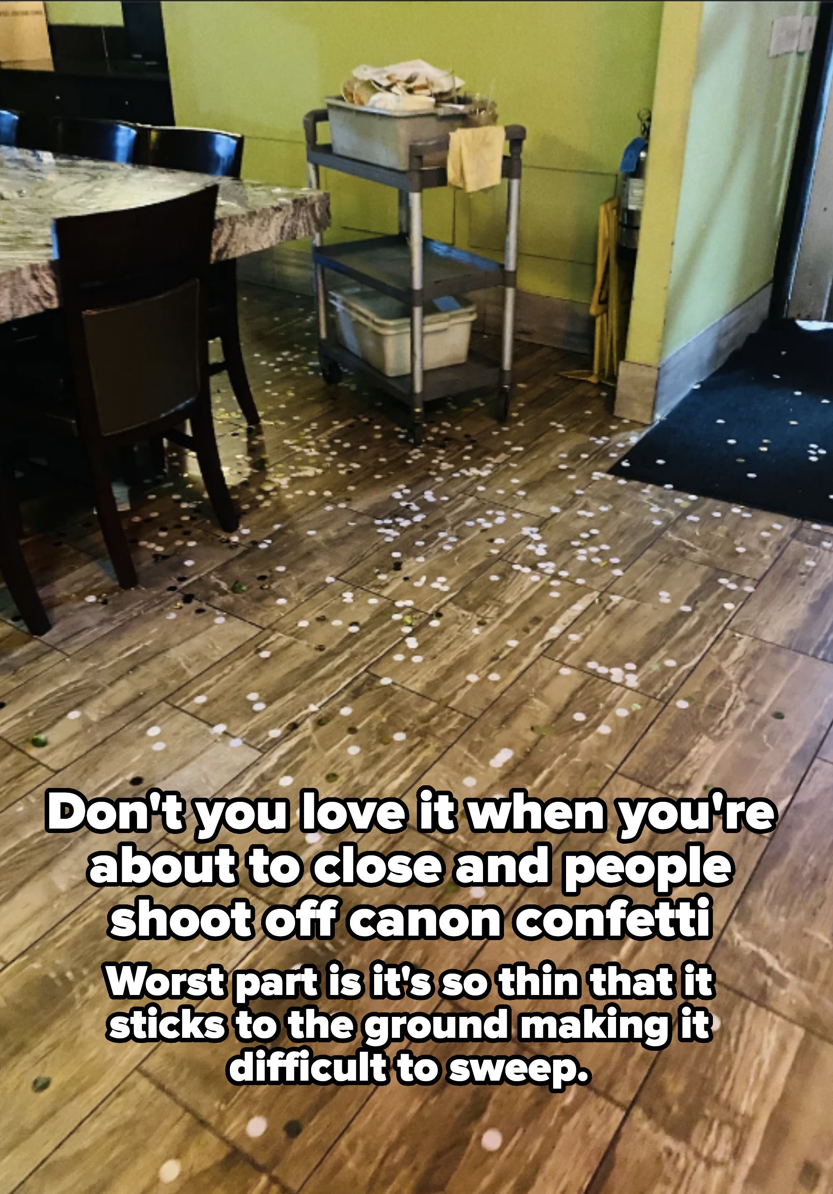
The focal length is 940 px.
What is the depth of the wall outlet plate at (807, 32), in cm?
264.6
